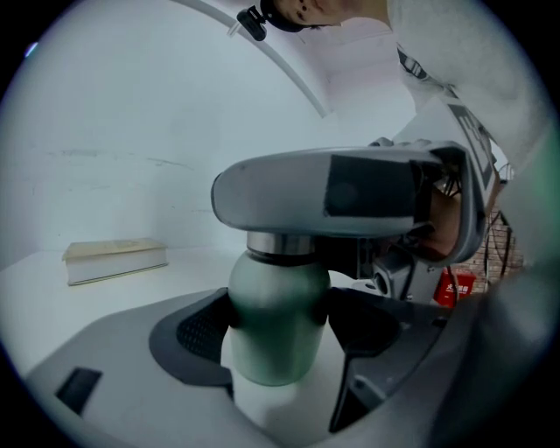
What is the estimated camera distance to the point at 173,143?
0.340 m

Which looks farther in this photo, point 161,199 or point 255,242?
point 161,199

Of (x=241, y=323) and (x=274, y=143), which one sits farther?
(x=274, y=143)

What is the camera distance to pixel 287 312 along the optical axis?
0.078 meters

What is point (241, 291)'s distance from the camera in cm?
8.7

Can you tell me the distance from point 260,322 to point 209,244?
1.555 ft

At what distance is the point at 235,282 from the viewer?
0.093 metres

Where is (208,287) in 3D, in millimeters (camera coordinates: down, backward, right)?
(114, -206, -127)

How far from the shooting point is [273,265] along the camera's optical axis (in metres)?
0.084

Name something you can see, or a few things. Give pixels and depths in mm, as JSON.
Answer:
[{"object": "green travel cup", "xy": [276, 346], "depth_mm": 81}]

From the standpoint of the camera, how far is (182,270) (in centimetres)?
24.6

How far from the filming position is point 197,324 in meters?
0.062

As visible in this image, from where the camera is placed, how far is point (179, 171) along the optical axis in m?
0.373

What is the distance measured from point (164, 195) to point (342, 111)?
2065 millimetres

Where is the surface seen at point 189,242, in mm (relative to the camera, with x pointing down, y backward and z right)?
(67, -417, -323)

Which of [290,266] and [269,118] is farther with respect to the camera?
[269,118]

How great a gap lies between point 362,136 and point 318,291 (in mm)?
1796

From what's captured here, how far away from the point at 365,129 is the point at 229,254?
1828 millimetres
